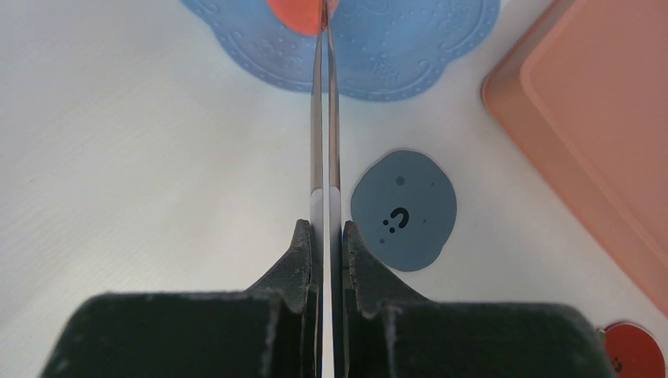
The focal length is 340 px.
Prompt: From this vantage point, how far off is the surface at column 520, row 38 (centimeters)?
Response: 28.9 centimeters

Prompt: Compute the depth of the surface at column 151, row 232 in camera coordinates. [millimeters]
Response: 222 millimeters

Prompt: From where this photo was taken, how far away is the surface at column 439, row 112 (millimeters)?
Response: 270 millimeters

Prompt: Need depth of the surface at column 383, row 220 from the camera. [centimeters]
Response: 25.3 centimeters

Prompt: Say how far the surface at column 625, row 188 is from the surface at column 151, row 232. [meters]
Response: 0.369 meters

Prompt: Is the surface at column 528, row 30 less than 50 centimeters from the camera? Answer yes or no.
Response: yes

